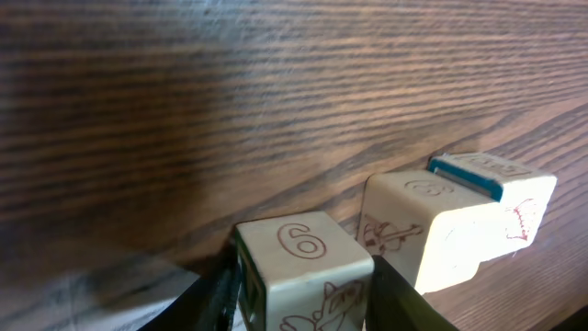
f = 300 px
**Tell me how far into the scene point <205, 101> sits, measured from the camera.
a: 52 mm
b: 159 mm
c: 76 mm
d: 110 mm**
c: 76 mm

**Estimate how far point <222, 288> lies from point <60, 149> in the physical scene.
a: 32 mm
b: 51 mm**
b: 51 mm

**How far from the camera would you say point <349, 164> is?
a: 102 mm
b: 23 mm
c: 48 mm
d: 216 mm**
a: 102 mm

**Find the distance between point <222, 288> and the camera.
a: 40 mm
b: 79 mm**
b: 79 mm

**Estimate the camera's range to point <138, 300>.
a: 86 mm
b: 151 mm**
a: 86 mm

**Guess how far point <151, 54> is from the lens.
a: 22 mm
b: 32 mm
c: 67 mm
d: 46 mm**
c: 67 mm

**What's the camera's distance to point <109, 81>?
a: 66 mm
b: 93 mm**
a: 66 mm

